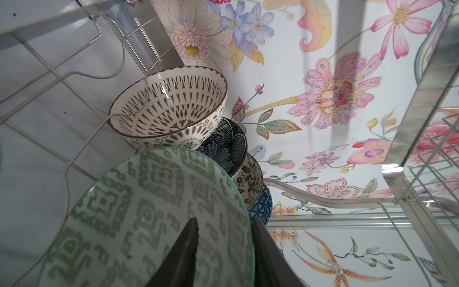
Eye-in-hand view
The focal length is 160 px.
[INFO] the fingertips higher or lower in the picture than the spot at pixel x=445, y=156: Lower.
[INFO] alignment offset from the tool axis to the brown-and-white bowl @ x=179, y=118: 5cm to the left, 2cm up.
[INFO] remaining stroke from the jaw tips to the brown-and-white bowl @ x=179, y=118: 13cm.
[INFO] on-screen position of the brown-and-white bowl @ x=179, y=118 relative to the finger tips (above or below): Above.
